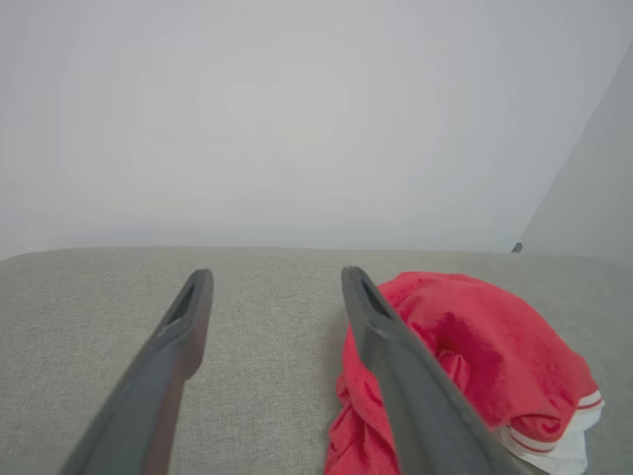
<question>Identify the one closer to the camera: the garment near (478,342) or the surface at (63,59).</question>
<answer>The garment near (478,342)</answer>
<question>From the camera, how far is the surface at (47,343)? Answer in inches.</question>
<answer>11 in</answer>
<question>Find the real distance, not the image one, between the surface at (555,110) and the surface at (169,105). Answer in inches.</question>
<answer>28 in</answer>
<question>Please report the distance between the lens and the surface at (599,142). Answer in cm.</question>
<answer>76 cm</answer>
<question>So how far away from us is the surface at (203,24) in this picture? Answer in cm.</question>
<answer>41 cm</answer>
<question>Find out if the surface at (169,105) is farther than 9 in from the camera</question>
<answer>Yes</answer>
